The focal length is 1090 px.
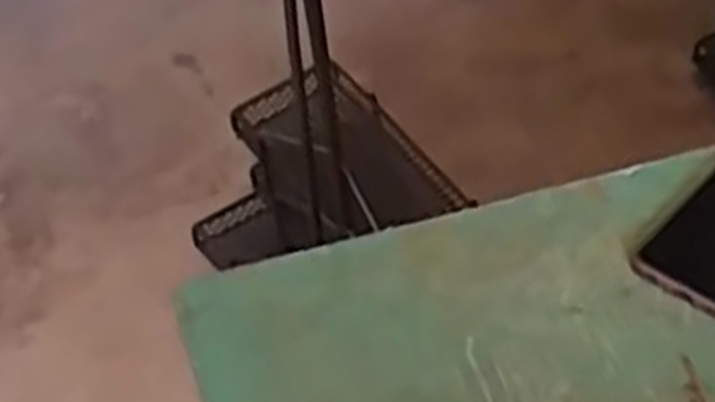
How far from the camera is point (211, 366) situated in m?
0.569

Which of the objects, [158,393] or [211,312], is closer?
[211,312]

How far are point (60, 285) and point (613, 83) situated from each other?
35.99 inches

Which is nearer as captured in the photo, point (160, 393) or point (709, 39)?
point (160, 393)

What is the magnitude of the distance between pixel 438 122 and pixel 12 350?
727 mm

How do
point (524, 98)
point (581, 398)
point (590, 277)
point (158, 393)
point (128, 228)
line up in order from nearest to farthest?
point (581, 398)
point (590, 277)
point (158, 393)
point (128, 228)
point (524, 98)

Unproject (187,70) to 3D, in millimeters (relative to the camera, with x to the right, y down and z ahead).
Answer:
(-287, -221, 1848)

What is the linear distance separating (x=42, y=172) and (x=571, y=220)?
1138mm

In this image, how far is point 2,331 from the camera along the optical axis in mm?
1408

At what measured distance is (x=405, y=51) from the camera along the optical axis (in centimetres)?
183.1

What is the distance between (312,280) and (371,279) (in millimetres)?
34

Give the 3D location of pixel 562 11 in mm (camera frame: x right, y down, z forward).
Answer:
(354, -328, 1907)

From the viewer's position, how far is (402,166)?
4.574ft

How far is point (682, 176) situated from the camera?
68.5 cm

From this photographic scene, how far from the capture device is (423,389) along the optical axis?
22.23 inches

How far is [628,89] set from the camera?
5.725 ft

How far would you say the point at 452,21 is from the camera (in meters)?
1.897

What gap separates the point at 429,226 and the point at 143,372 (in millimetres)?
794

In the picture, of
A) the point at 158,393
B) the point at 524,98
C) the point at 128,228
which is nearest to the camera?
the point at 158,393

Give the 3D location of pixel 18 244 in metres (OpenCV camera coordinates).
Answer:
(-0.481, 0.062, 1.539)

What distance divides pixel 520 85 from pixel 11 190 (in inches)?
32.15

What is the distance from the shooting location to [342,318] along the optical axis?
59.9cm
